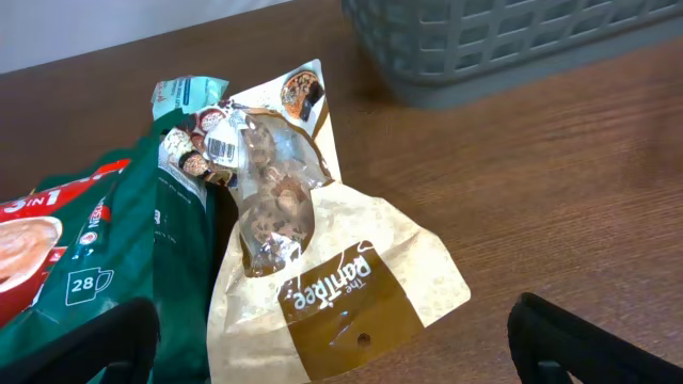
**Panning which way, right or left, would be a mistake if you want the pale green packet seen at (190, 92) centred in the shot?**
right

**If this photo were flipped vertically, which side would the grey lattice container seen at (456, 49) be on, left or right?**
right

